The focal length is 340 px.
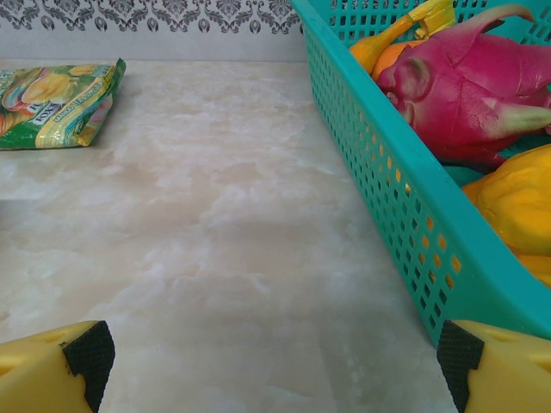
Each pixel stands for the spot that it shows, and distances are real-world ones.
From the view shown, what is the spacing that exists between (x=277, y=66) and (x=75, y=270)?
325 mm

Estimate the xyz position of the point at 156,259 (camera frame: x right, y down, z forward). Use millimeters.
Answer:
(-76, 31, 215)

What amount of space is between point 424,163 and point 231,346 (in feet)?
0.428

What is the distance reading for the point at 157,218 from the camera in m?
0.239

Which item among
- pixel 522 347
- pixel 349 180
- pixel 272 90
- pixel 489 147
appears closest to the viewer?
pixel 522 347

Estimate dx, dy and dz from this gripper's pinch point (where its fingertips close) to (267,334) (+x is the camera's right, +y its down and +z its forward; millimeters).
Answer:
(-5, 32, 90)

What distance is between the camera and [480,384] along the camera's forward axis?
0.077m

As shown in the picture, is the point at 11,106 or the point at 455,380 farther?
the point at 11,106

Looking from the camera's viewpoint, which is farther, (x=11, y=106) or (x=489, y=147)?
(x=11, y=106)

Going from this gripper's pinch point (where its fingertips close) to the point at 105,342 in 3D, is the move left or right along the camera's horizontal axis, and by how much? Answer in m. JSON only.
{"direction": "left", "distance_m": 0.046}

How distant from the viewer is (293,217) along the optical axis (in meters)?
0.243

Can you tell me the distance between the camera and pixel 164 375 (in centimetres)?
16.7

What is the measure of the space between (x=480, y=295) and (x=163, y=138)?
27.3 cm

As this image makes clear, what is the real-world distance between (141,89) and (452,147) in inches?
12.28

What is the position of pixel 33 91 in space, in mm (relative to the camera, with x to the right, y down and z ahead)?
(-215, -105, 297)

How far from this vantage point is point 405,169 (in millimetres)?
124

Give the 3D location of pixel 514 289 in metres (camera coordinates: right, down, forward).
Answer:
(0.062, 0.021, 0.088)

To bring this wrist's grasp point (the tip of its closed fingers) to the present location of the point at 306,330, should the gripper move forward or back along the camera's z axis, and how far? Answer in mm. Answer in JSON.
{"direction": "forward", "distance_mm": 92}

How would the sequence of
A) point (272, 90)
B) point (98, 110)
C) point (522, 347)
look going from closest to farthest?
point (522, 347)
point (98, 110)
point (272, 90)

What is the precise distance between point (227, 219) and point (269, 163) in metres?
0.070

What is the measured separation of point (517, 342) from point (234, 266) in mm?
160

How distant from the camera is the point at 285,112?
1.126 ft

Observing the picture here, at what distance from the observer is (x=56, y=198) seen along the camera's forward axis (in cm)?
24.9

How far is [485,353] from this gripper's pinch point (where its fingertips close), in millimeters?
50

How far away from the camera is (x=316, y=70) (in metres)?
0.286

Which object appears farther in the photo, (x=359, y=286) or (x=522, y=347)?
(x=359, y=286)

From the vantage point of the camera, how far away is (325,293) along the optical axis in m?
0.201
